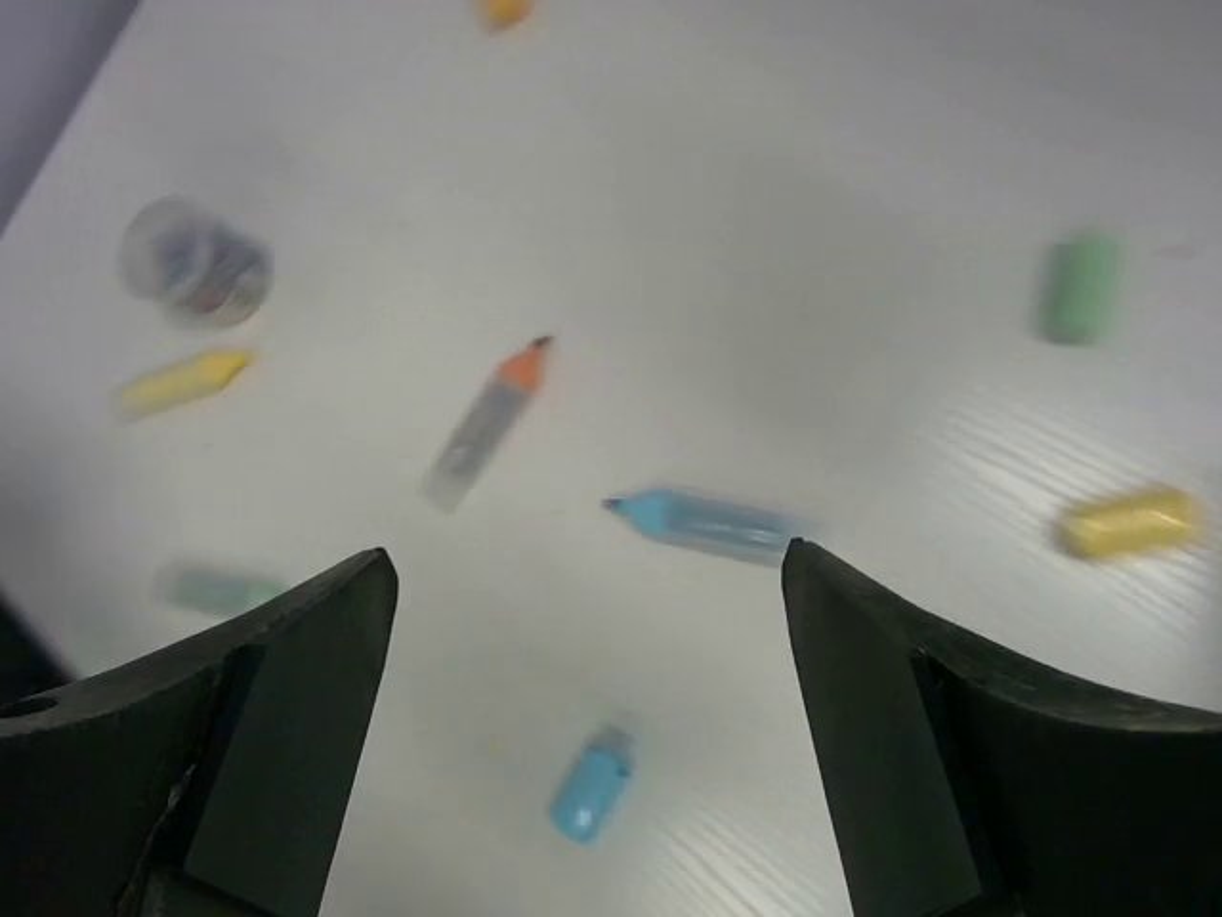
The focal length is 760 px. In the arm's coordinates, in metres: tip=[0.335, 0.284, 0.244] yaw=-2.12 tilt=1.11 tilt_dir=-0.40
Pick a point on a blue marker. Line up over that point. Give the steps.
Blue marker: pixel (673, 516)
Going straight down, the gripper lands at: (733, 599)
Gap right in the picture ≈ -0.024 m
Gap up in the picture ≈ 0.038 m
Picture right, in the arm's axes = (cos(yaw), sin(yaw)) = (cos(-2.12), sin(-2.12)) = (-0.522, -0.853)
Picture up, in the arm's axes = (-sin(yaw), cos(yaw)) = (0.853, -0.522)
Move = gap right · picture right + gap up · picture up = -0.024 · (-0.522, -0.853) + 0.038 · (0.853, -0.522) = (0.045, 0.001) m
Target = tip + move = (0.335, 0.284) + (0.045, 0.001) = (0.380, 0.285) m
Length of the move = √(0.045² + 0.001²) = 0.045 m
Already lined up (within 0.02 m)? 0.045 ≥ 0.02, so no
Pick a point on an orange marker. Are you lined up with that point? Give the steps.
Orange marker: pixel (516, 381)
Going straight down, the gripper lands at: (733, 599)
Gap right in the picture ≈ -0.103 m
Gap up in the picture ≈ 0.111 m
Picture right, in the arm's axes = (cos(yaw), sin(yaw)) = (cos(-2.12), sin(-2.12)) = (-0.522, -0.853)
Picture up, in the arm's axes = (-sin(yaw), cos(yaw)) = (0.853, -0.522)
Move = gap right · picture right + gap up · picture up = -0.103 · (-0.522, -0.853) + 0.111 · (0.853, -0.522) = (0.148, 0.030) m
Target = tip + move = (0.335, 0.284) + (0.148, 0.030) = (0.483, 0.314) m
Length of the move = √(0.148² + 0.030²) = 0.151 m
Lined up (within 0.02 m)? 0.151 ≥ 0.02, so no
